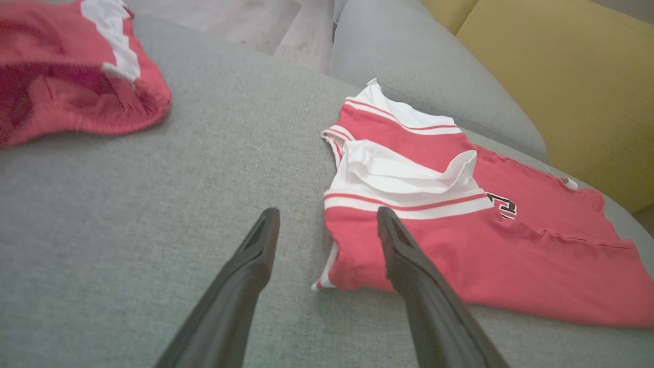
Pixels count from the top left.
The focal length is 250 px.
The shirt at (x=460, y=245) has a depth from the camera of 7.1 in.
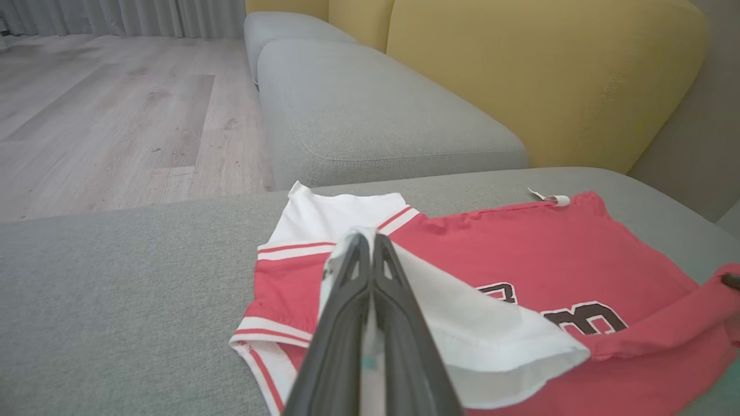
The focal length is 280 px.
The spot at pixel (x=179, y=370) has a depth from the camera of 6.6 in.
